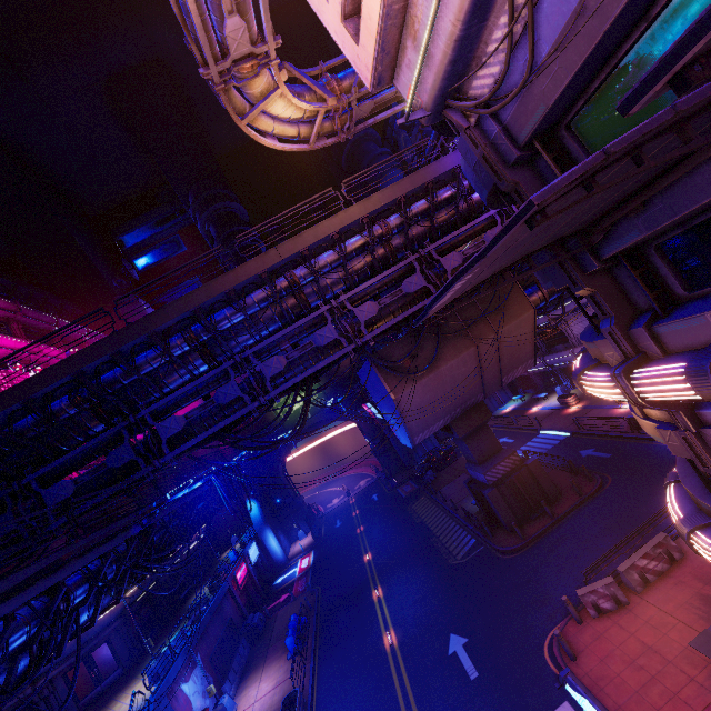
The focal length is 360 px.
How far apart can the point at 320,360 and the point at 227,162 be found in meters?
72.1

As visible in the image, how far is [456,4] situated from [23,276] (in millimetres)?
86869

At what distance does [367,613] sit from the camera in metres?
23.0

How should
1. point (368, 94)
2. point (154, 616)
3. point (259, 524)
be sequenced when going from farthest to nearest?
point (259, 524) → point (154, 616) → point (368, 94)

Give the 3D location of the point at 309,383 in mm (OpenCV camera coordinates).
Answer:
(-2180, 1340, 16812)

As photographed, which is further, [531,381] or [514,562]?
[531,381]

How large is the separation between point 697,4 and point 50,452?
22199mm

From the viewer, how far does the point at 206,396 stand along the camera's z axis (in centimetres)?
1739

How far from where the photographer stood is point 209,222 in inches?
2053

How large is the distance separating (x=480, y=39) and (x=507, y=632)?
67.9 ft

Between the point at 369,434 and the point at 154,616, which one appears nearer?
the point at 154,616

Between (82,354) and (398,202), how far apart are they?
1451cm

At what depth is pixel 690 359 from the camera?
247 inches

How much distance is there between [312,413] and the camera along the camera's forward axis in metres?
50.0

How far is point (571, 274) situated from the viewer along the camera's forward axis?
8.02 m

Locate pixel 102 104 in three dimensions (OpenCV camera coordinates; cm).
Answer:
(-3715, -3682, 5225)

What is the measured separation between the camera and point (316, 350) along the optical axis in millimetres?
16688

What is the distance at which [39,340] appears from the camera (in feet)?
44.9

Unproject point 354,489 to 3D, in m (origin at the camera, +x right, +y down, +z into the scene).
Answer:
(-0.09, 21.03, 55.84)

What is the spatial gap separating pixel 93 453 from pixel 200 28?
16.1m

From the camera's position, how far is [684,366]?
642 cm

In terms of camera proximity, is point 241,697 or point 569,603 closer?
point 569,603

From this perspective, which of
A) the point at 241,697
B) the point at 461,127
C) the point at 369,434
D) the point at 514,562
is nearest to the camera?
the point at 461,127
